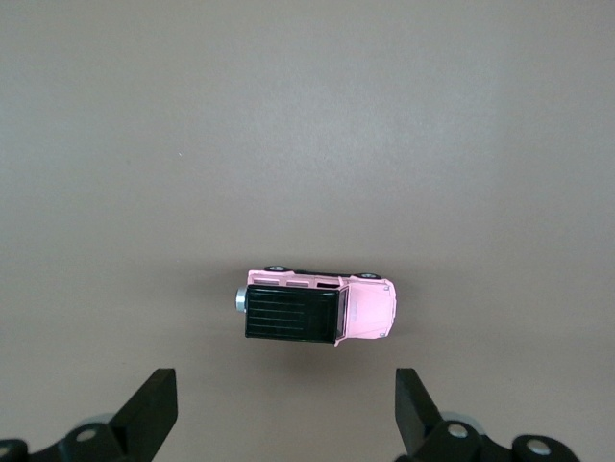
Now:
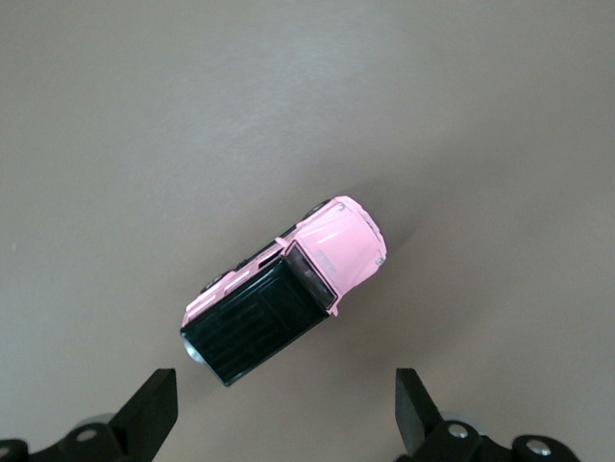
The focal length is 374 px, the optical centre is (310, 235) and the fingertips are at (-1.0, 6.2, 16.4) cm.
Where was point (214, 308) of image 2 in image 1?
[277, 288]
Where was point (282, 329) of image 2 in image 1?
[305, 331]
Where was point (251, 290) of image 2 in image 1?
[306, 295]
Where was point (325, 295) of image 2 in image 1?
[339, 330]
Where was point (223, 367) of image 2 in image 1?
[254, 325]
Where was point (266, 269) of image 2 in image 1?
[323, 290]
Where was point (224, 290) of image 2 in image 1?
[286, 281]
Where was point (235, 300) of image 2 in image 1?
[293, 294]
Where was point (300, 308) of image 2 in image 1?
[324, 326]
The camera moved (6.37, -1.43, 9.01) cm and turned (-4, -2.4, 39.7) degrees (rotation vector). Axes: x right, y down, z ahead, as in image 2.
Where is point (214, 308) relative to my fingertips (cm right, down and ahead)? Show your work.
Match in image 1: (277, 288)
Lens distortion: small
Corrected for the turn = (277, 288) rotated by (4, 2.4, -39.7) degrees = (324, 267)
Disparity in x = 324 - 214 = 110 px
Pixels from centre = 324 - 310 = 14 px
Depth = (focal length * move right - pixels from centre * move ahead) / disparity = (374 * 6.37 - 14 * 9.01) / 110 = (2382.38 - 126.14) / 110 = 2256.24 / 110 = 20.5 cm
Right of the camera = (x - centre x) * depth / focal length = (214 - 310) * 20.5 / 374 = -5.3 cm
Down from the camera = (y - centre y) * depth / focal length = (308 - 235) * 20.5 / 374 = 4.0 cm
From the fingertips = (right, down, depth) - fingertips = (-5.3, 4.0, 20.5) - (-1.0, 6.2, 16.4) = (-4.3, -2.2, 4.1) cm
Would the fingertips close on that exact spot? no
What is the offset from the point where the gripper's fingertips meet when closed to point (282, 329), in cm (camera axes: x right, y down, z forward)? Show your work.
Match in image 1: (305, 331)
Lens distortion: small
Corrected for the turn = (305, 331) rotated by (4, 2.4, -39.7) degrees = (373, 282)
Disparity in x = 373 - 282 = 91 px
Pixels from centre = 373 - 310 = 63 px
Depth = (focal length * move right - pixels from centre * move ahead) / disparity = (374 * 6.37 - 63 * 9.01) / 91 = (2382.38 - 567.63) / 91 = 1814.75 / 91 = 19.9 cm
Right of the camera = (x - centre x) * depth / focal length = (282 - 310) * 19.9 / 374 = -1.5 cm
Down from the camera = (y - centre y) * depth / focal length = (329 - 235) * 19.9 / 374 = 5.0 cm
From the fingertips = (right, down, depth) - fingertips = (-1.5, 5.0, 19.9) - (-1.0, 6.2, 16.4) = (-0.5, -1.2, 3.5) cm
Would the fingertips close on that exact spot? no
